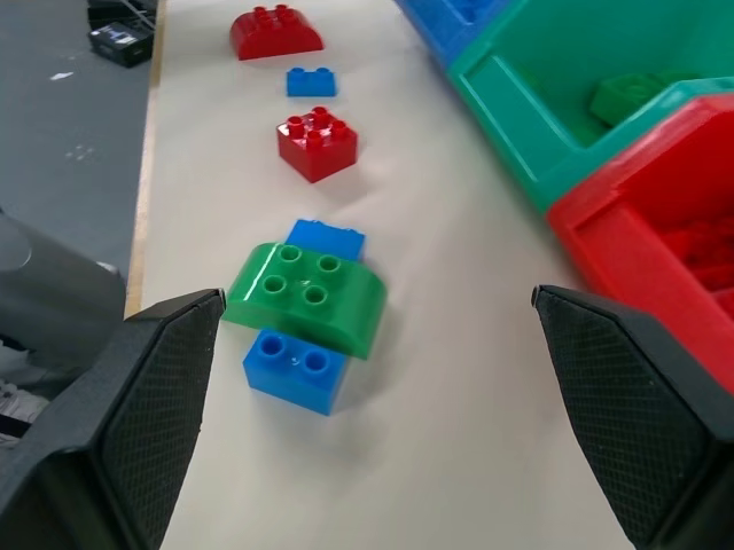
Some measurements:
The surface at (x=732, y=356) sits 141 millimeters from the camera.
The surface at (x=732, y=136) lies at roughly 167 millimeters from the camera.
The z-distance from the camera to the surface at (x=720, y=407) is 60 millimeters.
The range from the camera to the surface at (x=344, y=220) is 228 millimeters.
